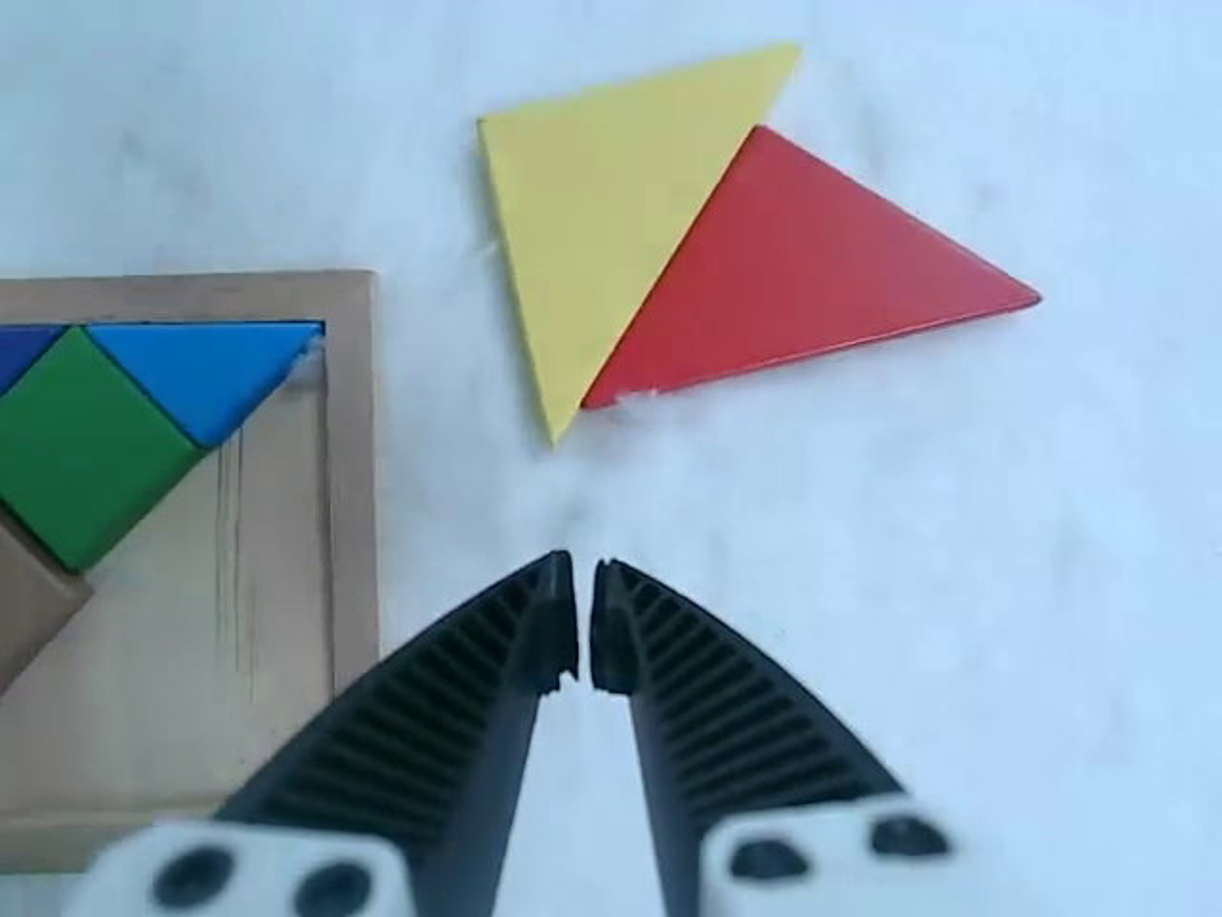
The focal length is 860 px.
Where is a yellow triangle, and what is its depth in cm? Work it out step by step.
Position in the image: (594, 213)
Endpoints: (481, 121), (676, 245)
Span in pixels = √((676 − 481)² + (245 − 121)²) = 231 px
True span ≈ 4.9 cm
Depth = focal length × true span ÷ span in pixels = 860 × 4.9 ÷ 231 = 18.2 cm
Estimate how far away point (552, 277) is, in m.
0.18
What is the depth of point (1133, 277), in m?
0.19
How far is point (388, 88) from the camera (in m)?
0.19
